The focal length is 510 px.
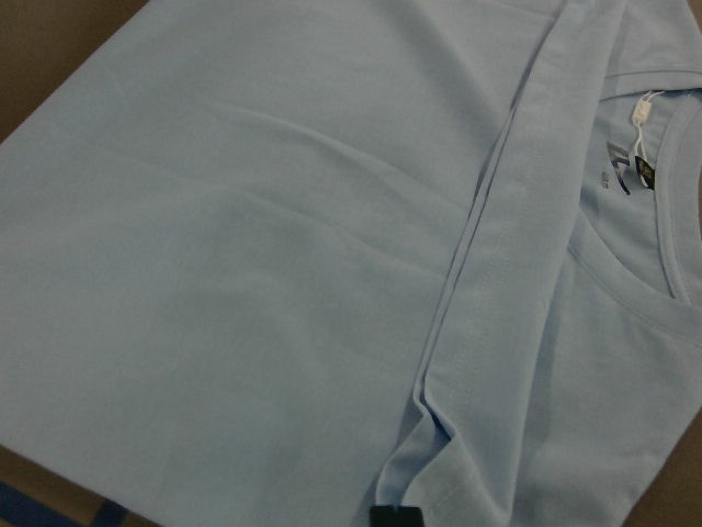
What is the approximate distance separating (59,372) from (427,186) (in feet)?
0.64

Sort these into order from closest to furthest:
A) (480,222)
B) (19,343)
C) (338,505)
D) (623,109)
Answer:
(338,505) < (19,343) < (480,222) < (623,109)

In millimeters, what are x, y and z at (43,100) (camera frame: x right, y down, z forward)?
(-177, -92, 289)

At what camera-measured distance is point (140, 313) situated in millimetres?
228

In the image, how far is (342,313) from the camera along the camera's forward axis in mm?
234

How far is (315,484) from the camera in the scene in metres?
0.20

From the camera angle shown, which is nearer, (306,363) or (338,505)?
(338,505)

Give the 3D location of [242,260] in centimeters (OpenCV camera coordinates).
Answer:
(-5.3, -0.1, 24.4)

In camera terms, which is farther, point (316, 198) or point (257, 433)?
point (316, 198)

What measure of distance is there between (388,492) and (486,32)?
0.960 feet

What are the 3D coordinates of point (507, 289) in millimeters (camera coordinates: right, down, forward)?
(75, 13, 244)

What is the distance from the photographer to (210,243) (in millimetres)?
247

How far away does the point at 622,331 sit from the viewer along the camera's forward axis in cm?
23.8

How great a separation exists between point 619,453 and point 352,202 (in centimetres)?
16.6

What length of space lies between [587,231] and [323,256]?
0.14 m

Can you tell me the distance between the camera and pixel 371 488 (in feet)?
0.65

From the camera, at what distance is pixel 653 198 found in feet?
0.91

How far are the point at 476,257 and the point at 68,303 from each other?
19.2 cm

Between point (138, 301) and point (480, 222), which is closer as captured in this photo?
point (138, 301)

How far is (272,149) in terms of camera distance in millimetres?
279

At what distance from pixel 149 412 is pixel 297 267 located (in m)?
0.09

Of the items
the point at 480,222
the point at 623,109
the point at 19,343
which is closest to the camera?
the point at 19,343

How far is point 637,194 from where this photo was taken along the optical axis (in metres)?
0.28
